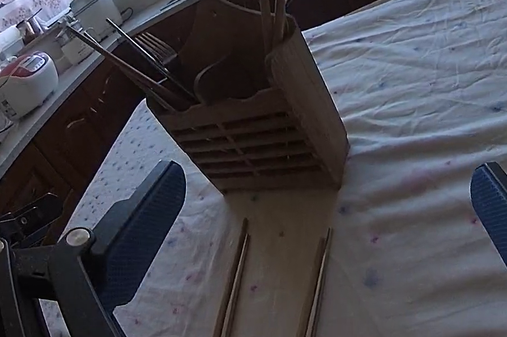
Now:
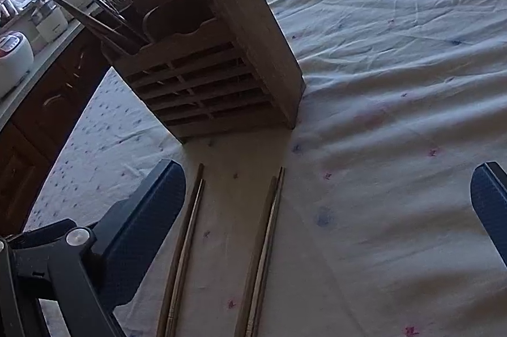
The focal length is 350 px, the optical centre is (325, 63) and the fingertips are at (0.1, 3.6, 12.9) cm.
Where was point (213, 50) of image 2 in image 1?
[266, 117]
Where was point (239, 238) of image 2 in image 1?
[287, 294]
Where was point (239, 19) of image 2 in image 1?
[294, 88]
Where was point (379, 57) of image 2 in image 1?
[423, 122]
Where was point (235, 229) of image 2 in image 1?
[282, 285]
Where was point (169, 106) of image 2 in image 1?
[215, 161]
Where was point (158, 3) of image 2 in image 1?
[208, 62]
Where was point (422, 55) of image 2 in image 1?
[464, 121]
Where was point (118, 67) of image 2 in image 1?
[162, 119]
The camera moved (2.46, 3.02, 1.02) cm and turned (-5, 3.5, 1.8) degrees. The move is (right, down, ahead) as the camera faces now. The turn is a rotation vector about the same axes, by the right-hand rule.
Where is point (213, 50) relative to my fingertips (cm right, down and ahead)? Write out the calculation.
Same point in image 1: (266, 117)
Lens distortion: small
Without the rotation = (266, 117) rotated by (5, -3.5, -1.8) degrees = (246, 89)
Parallax in y = 89 - 50 = 39 px
Pixels from centre = 89 - 63 = 26 px
Depth = (focal length × move down - pixels from centre × move ahead) / parallax = (350 × 3.02 - 26 × 1.02) / 39 = (1057 - 26.52) / 39 = 1030.48 / 39 = 26.4 cm
Right of the camera ≈ -8.8 cm
Down from the camera ≈ -1.0 cm
From the fingertips = (right, down, depth) - fingertips = (-8.8, -1.0, 26.4) - (0.1, 3.6, 12.9) = (-8.9, -4.6, 13.5) cm
If I closed now, would that point be between the fingertips? no
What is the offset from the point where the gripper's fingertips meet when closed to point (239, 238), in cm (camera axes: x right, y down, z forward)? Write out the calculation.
Same point in image 1: (287, 294)
Lens distortion: too large to triangulate
Depth by eye ≈ 22.3 cm
Right of the camera ≈ -6.2 cm
Down from the camera ≈ 12.5 cm
From the fingertips = (right, down, depth) - fingertips = (-6.2, 12.5, 22.3) - (0.1, 3.6, 12.9) = (-6.3, 8.9, 9.4) cm
If I closed now, would that point be between the fingertips? no
